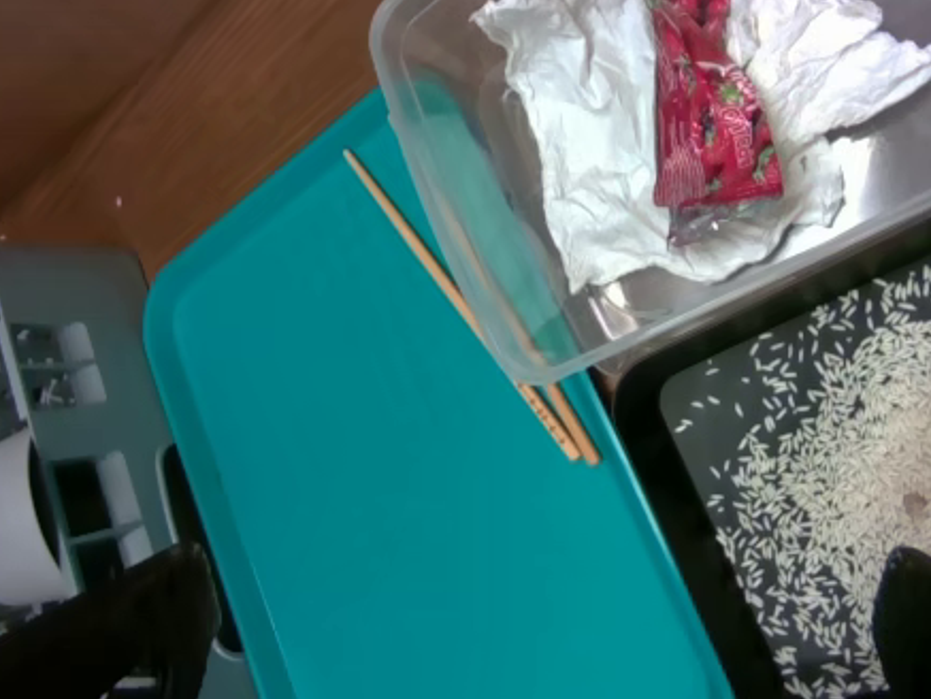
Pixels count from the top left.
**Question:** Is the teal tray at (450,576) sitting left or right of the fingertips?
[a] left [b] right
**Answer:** [a] left

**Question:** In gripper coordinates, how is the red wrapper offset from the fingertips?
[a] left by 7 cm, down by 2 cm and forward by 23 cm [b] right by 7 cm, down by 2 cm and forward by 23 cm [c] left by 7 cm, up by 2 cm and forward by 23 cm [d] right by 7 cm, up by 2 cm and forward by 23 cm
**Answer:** [d] right by 7 cm, up by 2 cm and forward by 23 cm

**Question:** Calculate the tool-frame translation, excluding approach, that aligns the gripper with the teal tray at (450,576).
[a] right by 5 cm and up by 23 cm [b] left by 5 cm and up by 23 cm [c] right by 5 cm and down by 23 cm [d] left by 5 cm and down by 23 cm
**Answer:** [d] left by 5 cm and down by 23 cm

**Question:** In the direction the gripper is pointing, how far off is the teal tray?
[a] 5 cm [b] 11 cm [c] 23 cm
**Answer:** [c] 23 cm

